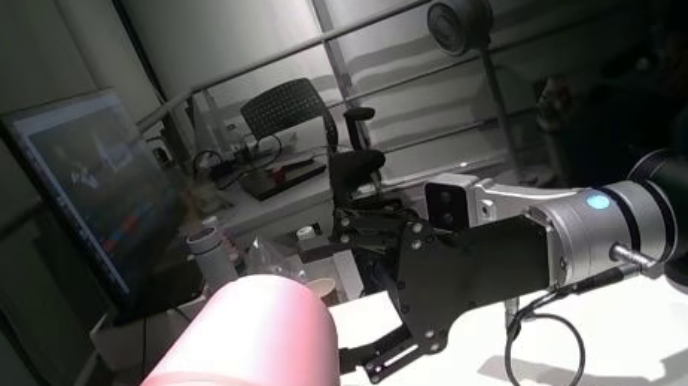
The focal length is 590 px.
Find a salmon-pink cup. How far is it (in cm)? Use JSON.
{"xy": [247, 380], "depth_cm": 13.3}
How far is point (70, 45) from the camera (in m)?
2.33
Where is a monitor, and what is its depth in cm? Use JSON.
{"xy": [106, 188], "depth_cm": 112.7}
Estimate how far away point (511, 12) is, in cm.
292.6
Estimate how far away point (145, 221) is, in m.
1.23
